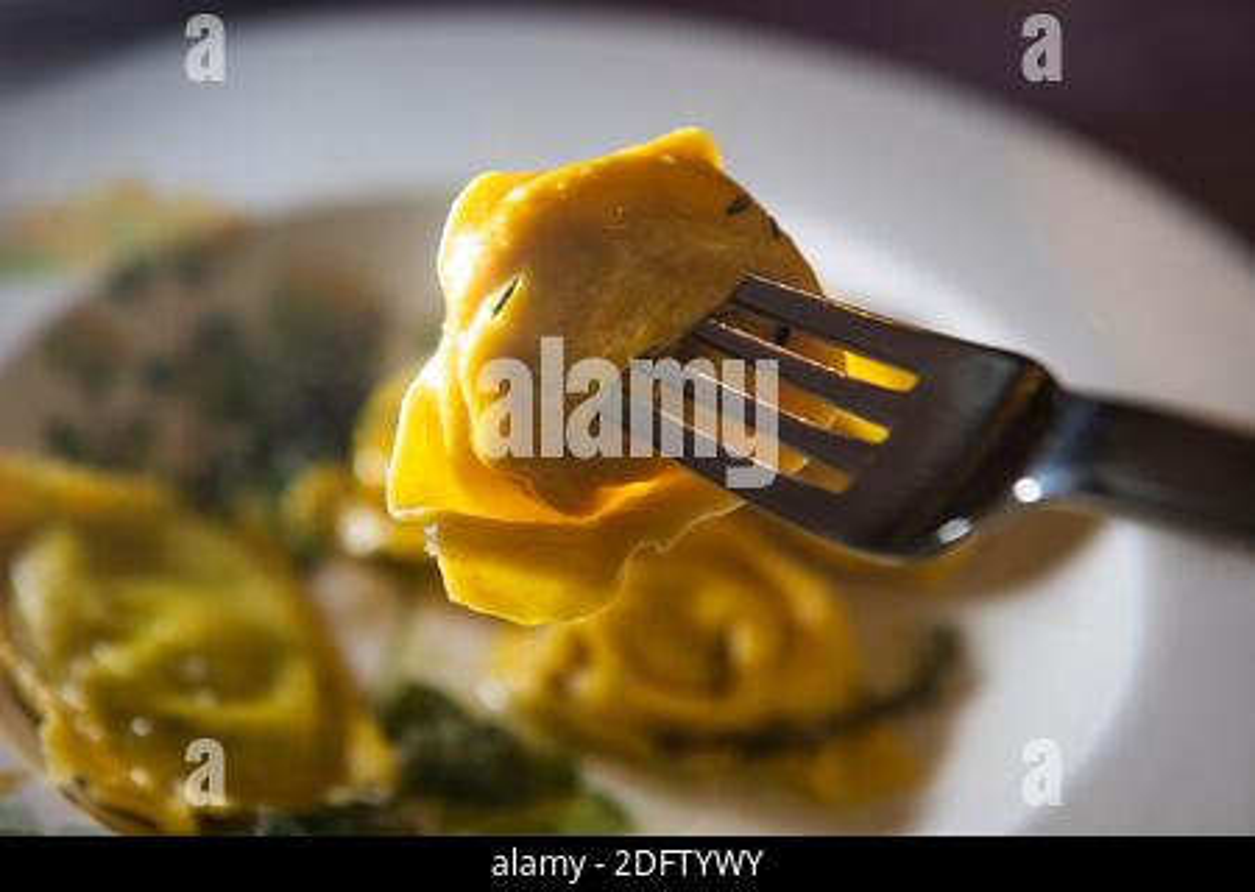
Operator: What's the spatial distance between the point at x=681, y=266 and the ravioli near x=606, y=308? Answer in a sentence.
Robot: The Euclidean distance from the point at x=681, y=266 to the ravioli near x=606, y=308 measures 1.1 centimeters.
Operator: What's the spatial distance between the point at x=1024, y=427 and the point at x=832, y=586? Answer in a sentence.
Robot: The Euclidean distance from the point at x=1024, y=427 to the point at x=832, y=586 measures 9.2 centimeters.
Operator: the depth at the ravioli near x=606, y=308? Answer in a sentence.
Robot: The ravioli near x=606, y=308 appears at a camera distance of 28.9 centimeters.
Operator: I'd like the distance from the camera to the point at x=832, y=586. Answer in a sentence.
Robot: The distance from the camera to the point at x=832, y=586 is 41.7 centimeters.
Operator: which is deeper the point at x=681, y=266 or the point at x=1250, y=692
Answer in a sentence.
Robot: Between the point at x=681, y=266 and the point at x=1250, y=692, the greater distance from the camera belongs to the point at x=1250, y=692.
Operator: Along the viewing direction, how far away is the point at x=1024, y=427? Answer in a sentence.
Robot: The estimated depth of the point at x=1024, y=427 from the camera is 33.0 centimeters.
